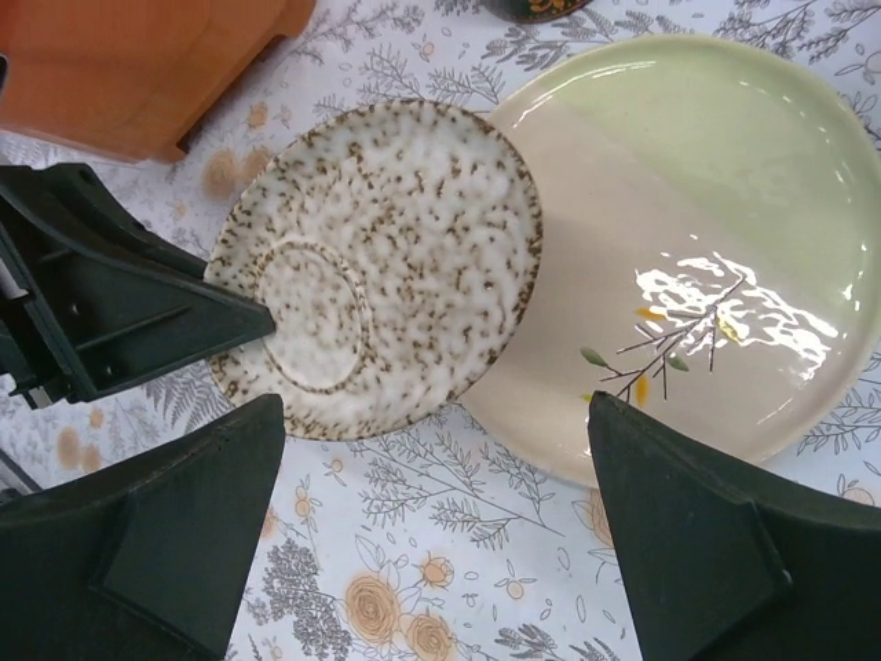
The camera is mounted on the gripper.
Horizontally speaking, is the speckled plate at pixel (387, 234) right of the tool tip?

no

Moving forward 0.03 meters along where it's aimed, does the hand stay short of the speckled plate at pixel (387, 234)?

yes

